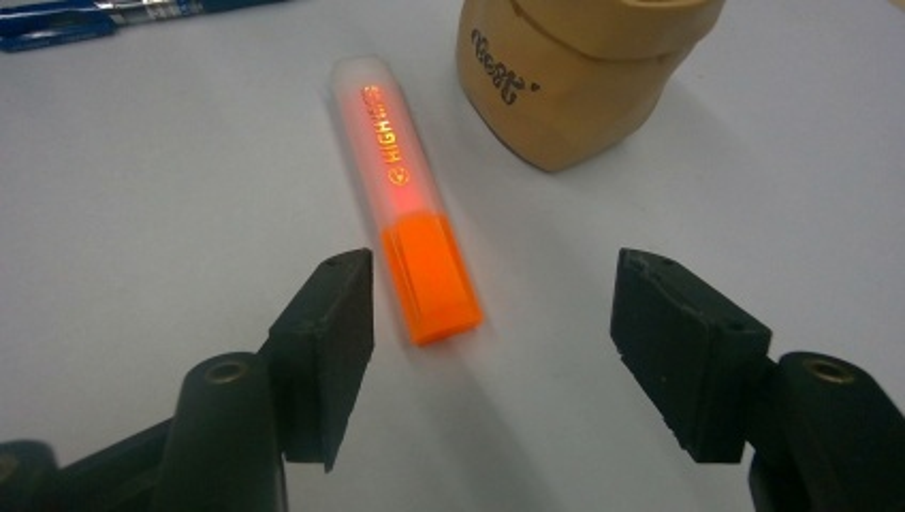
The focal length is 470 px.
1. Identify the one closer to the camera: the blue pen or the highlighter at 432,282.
The highlighter, I think.
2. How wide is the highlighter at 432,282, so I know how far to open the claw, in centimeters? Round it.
Approximately 2 cm.
